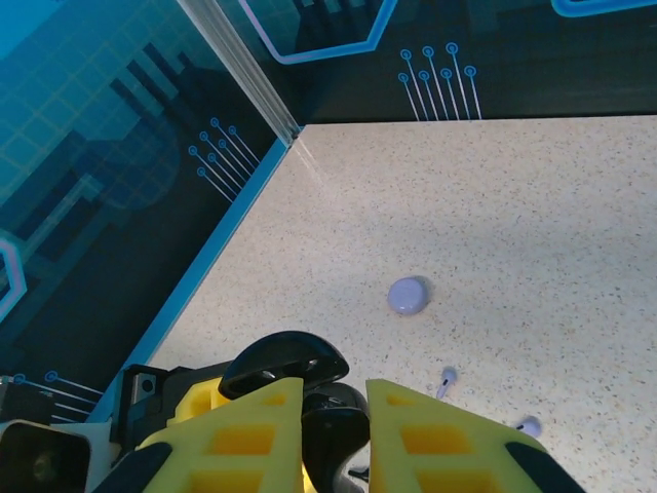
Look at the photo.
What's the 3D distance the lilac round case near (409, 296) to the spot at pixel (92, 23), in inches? 24.1
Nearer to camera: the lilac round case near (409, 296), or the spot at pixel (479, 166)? lilac round case near (409, 296)
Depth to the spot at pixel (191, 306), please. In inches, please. 27.8
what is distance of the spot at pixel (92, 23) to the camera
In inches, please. 23.5
